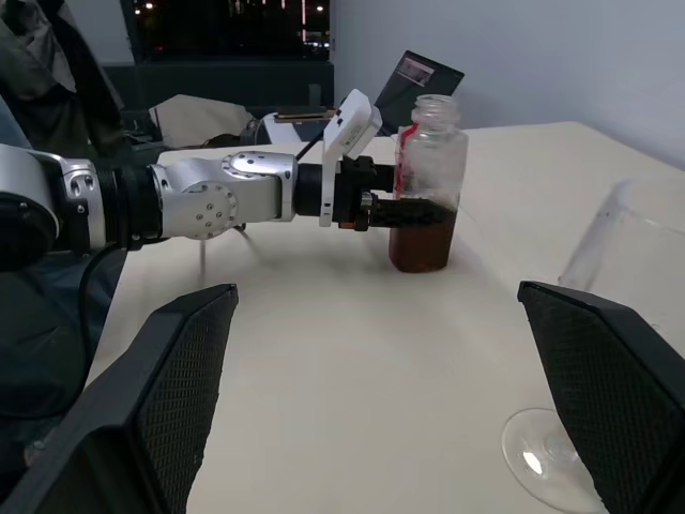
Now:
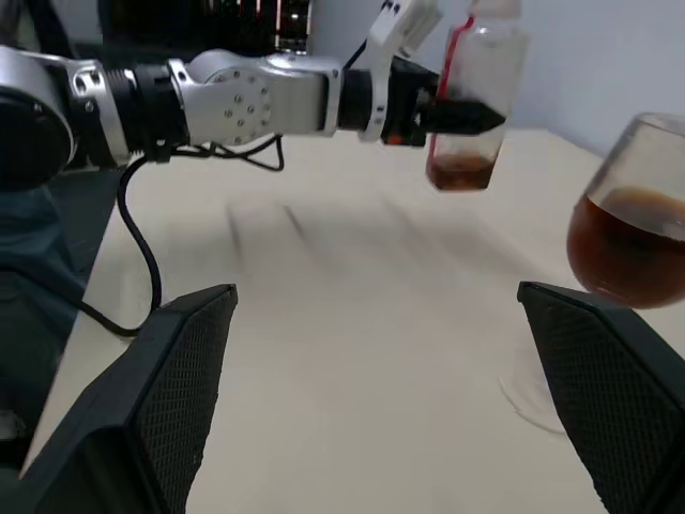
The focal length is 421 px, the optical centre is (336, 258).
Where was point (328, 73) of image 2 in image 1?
moved
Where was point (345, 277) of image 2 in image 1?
[352, 330]
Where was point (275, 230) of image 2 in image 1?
[283, 278]
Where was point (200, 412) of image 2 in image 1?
on the gripper
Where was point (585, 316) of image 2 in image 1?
on the gripper
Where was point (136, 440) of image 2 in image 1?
on the gripper
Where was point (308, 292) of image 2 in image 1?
[314, 351]
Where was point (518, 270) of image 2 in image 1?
hidden
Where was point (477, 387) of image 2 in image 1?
[489, 457]
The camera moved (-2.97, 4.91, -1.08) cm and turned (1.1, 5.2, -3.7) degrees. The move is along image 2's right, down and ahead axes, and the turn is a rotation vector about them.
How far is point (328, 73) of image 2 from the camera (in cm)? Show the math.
In image 1: it moved, so can't triangulate
Depth by eye ~ 31.4 cm
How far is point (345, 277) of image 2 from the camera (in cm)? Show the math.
In image 1: (352, 330)
Lens distortion: small
With the camera's turn undone = (352, 330) rotated by (-1.1, -5.2, 3.7) degrees = (309, 338)
Disparity in y = 338 - 277 = 61 px
Pixels from centre = 338 - 258 = 80 px
Depth = (focal length * move down - pixels from centre * move ahead) / disparity = (421 * 4.91 - 80 * (-1.08)) / 61 = (2067.11 - (-86.4)) / 61 = 2153.51 / 61 = 35.3 cm
